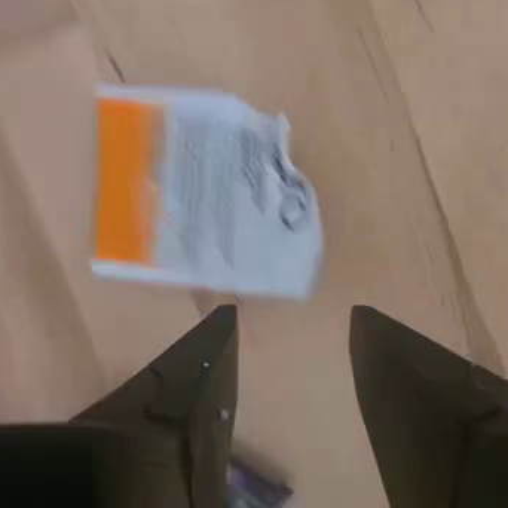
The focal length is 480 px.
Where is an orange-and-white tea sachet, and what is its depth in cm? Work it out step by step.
Pixel: (199, 196)
Edge pixels: (97, 188), (315, 194)
Span in the image = sqrt((315 - 97)^2 + (194 - 188)^2) = 218 px
Real span ≈ 7.5 cm
Distance = focal length * real span / span in the image = 480 * 7.5 / 218 = 16.5 cm
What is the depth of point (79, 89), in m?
0.166
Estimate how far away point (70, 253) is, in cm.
17.3
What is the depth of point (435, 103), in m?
0.160
